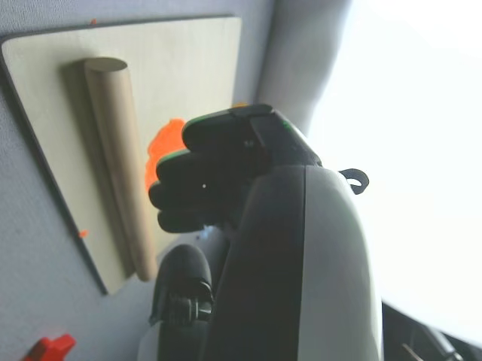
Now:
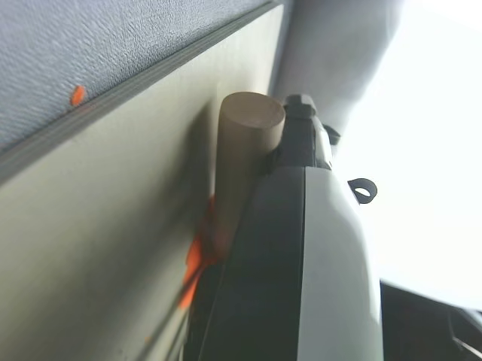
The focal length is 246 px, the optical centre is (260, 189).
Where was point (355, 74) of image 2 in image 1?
[315, 77]
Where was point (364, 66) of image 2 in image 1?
[321, 72]
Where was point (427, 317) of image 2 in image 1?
[390, 329]
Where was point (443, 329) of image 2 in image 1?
[402, 341]
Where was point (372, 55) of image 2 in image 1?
[326, 63]
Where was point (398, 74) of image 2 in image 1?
[347, 80]
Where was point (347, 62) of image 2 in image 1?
[309, 68]
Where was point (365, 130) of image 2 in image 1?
[327, 125]
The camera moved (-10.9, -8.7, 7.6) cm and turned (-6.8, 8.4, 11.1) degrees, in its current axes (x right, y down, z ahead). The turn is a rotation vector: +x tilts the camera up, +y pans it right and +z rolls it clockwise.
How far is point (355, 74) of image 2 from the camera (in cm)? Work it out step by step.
In image 1: (315, 77)
Lens distortion: small
Corrected for the turn = (315, 77) rotated by (6.8, -8.4, -11.1) degrees = (254, 36)
Shift in x = 254 − 355 = -101 px
Pixels from centre = 254 − 260 = -6 px
Depth = (focal length × move right − pixels from centre × move ahead) ÷ shift = (246 × (-10.9) − (-6) × 7.6) ÷ (-101) = (-2681.4 − (-45.6)) ÷ (-101) = -2635.8 ÷ (-101) = 26.1 cm
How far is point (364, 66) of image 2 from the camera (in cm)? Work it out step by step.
In image 1: (321, 72)
Lens distortion: small
Corrected for the turn = (321, 72) rotated by (6.8, -8.4, -11.1) degrees = (259, 30)
Shift in x = 259 − 364 = -105 px
Pixels from centre = 259 − 260 = -1 px
Depth = (focal length × move right − pixels from centre × move ahead) ÷ shift = (246 × (-10.9) − (-1) × 7.6) ÷ (-105) = (-2681.4 − (-7.6)) ÷ (-105) = -2673.8 ÷ (-105) = 25.5 cm
